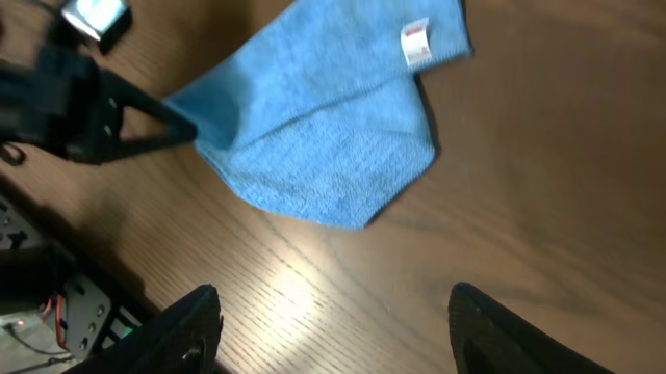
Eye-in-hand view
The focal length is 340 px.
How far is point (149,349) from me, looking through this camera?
61 millimeters
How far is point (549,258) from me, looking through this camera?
231 millimeters
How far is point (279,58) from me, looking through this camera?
323 millimeters
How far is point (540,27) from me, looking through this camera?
251 millimeters
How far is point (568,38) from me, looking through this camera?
244 millimeters
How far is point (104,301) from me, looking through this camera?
320 millimeters
